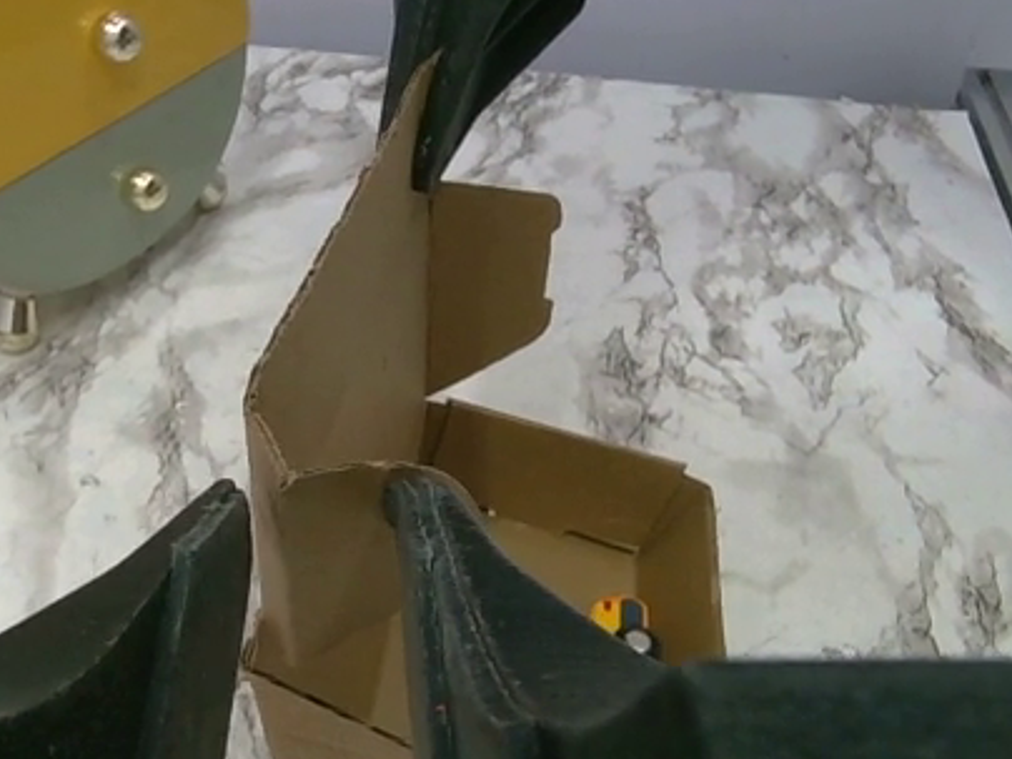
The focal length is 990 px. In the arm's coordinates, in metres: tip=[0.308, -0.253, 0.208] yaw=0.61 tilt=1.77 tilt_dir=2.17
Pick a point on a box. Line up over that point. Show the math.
Box: at (447, 321)
Going straight down, the gripper lands at: (328, 565)
Error right in the picture ≈ 0.032 m
Error up in the picture ≈ 0.162 m
Picture right, in the arm's axes = (cos(yaw), sin(yaw)) = (cos(0.61), sin(0.61)) = (0.820, 0.573)
Picture up, in the arm's axes = (-sin(yaw), cos(yaw)) = (-0.573, 0.820)
Move = error right × picture right + error up × picture up = 0.032 × (0.820, 0.573) + 0.162 × (-0.573, 0.820) = (-0.067, 0.151) m
New position = tip + move = (0.308, -0.253) + (-0.067, 0.151) = (0.241, -0.102) m
Length of the move = √((-0.067)² + 0.151²) = 0.165 m
Lined up before moving (within 0.02 m)? 0.165 ≥ 0.02, so no
